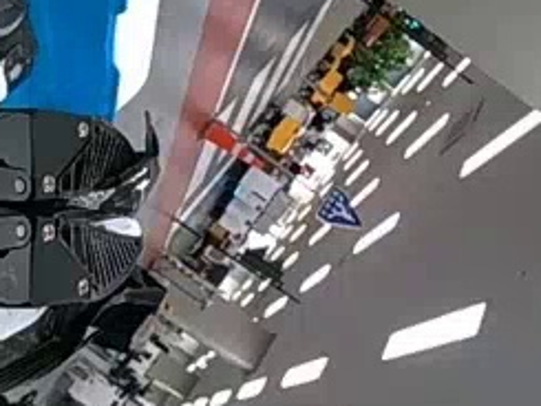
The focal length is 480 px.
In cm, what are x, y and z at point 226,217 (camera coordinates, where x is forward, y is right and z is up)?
(727.2, -65.6, -22.1)

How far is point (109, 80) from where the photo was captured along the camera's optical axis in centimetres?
53.5

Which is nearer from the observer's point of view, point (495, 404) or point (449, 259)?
point (495, 404)

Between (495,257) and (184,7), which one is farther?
(495,257)

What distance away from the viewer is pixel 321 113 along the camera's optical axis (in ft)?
25.055

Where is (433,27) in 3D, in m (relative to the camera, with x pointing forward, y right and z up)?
(2.331, 0.810, 0.870)

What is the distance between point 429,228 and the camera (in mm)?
4855

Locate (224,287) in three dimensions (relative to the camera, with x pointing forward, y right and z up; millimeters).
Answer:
(7326, -697, -1303)

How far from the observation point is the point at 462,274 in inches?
146.55

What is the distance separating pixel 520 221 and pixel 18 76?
12.134ft

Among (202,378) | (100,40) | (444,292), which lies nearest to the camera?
(100,40)

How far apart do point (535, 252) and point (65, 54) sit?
3.255 meters

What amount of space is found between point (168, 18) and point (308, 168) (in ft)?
16.617

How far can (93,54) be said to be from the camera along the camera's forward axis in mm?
501

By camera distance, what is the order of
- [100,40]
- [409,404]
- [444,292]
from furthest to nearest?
[444,292]
[409,404]
[100,40]

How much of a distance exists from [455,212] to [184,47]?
296.7cm

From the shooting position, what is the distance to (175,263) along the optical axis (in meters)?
7.301

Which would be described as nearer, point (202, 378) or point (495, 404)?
point (495, 404)

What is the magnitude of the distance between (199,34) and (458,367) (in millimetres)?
2732

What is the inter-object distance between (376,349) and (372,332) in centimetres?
30.1

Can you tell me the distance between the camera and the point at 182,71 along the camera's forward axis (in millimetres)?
3279

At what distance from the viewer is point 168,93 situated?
11.067ft

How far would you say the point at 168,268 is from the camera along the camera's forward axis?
728.0 centimetres
